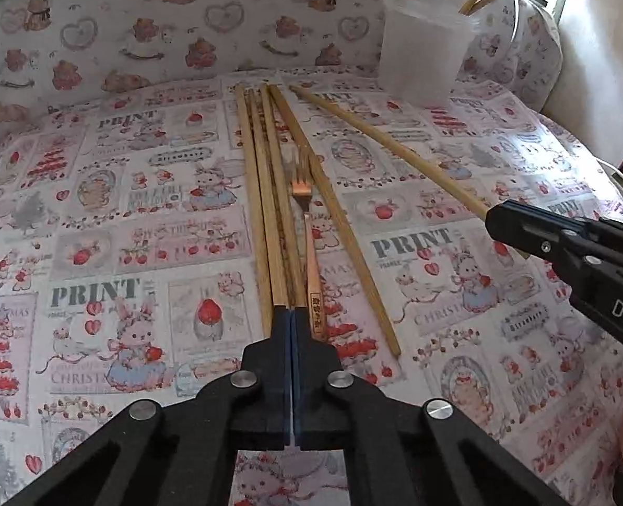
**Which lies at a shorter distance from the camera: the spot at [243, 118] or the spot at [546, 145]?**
The nearer to the camera, of the spot at [243, 118] and the spot at [546, 145], is the spot at [243, 118].

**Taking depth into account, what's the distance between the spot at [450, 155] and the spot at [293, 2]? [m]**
The distance from the spot at [450, 155] to the spot at [293, 2] is 0.196m.

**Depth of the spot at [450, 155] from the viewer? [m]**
The spot at [450, 155] lies at roughly 0.232m from the camera.

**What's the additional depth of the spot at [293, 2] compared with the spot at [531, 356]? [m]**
With the spot at [531, 356] set to zero depth, the spot at [293, 2] sits at 0.087m.

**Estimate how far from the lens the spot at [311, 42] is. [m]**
The spot at [311, 42] has a depth from the camera of 0.268m.

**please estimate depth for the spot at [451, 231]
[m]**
The depth of the spot at [451, 231] is 0.184m.

